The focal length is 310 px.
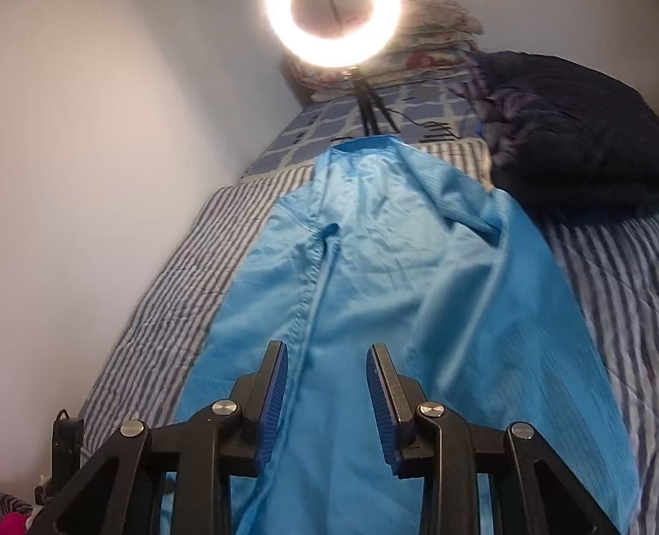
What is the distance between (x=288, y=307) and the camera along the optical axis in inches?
15.51

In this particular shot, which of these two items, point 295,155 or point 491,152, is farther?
point 295,155

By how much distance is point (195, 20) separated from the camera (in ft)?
1.997

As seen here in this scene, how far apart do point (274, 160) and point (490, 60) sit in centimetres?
63.4

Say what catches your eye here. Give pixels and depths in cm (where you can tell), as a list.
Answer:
- lit ring light (332, 9)
- white wall (67, 170): 39.2 cm

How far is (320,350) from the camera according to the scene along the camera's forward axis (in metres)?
0.337

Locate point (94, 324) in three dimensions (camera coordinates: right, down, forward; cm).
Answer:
(-43.9, 10.6, 45.5)

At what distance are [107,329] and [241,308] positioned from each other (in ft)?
1.047

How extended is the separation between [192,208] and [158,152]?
16.5 cm

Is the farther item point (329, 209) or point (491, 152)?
point (329, 209)

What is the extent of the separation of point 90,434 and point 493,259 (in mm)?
672

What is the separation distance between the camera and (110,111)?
0.454m

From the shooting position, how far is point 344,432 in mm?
264

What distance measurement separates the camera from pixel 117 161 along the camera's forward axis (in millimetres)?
492

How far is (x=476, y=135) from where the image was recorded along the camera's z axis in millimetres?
565

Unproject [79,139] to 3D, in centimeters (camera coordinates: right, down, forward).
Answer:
(-46.3, -24.1, 40.3)

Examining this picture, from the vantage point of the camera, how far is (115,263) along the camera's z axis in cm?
50.5

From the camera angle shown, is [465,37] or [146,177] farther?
[465,37]
